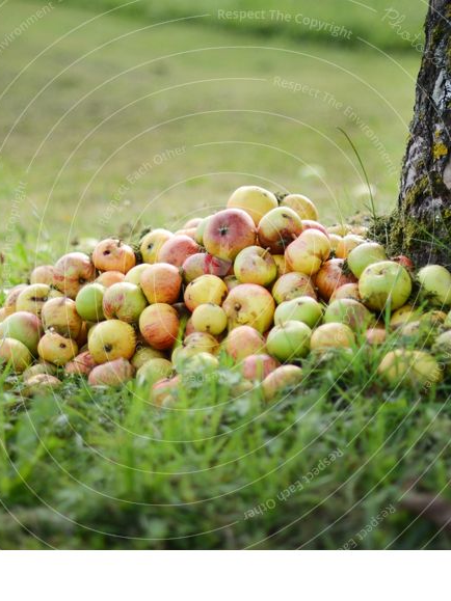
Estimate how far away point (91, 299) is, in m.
3.518
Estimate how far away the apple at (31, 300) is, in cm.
370.9
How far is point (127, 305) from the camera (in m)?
3.434
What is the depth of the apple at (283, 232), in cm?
349.6
